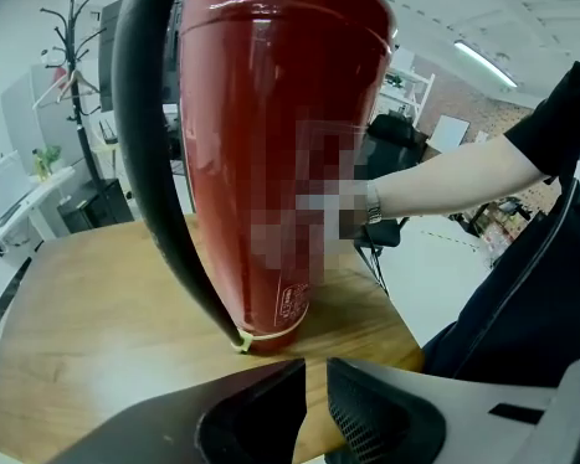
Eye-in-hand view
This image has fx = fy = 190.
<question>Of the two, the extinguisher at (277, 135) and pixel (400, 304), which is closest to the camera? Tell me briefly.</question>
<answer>The extinguisher at (277, 135) is nearer.</answer>
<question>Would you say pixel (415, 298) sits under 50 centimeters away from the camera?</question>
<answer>no</answer>
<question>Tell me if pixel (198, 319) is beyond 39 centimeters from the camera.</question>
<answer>no</answer>
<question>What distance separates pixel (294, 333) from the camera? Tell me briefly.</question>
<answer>Pixel (294, 333) sits about 28.6 centimeters away.</answer>
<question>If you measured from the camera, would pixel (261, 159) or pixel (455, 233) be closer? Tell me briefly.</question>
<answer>Pixel (261, 159), I think.</answer>
